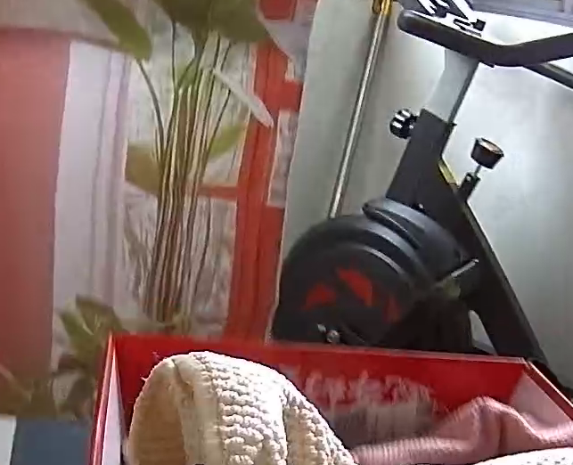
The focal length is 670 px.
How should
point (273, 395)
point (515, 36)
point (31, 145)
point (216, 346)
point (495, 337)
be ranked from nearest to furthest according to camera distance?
point (273, 395) → point (216, 346) → point (31, 145) → point (495, 337) → point (515, 36)

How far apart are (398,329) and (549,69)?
0.576 metres

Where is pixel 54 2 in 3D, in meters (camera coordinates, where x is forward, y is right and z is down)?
(0.698, -0.257, -0.270)

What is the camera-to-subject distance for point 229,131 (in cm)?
92.2

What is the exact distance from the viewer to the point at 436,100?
45.01 inches

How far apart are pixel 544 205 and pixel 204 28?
795 millimetres

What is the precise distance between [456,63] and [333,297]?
1.673 ft

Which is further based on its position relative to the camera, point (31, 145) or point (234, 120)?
point (234, 120)

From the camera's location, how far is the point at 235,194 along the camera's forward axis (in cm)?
96.1

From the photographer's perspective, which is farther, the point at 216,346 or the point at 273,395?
the point at 216,346

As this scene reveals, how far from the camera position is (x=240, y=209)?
0.977m

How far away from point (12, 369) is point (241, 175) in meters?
0.418

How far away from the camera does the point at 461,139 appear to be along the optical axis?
122.2 cm

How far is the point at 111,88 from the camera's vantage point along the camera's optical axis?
2.565 feet

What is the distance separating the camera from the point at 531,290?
4.334ft

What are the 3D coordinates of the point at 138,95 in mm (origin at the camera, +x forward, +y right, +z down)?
(810, -182, -174)

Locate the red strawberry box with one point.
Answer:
[109,427]

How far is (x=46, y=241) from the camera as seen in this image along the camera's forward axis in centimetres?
78.0
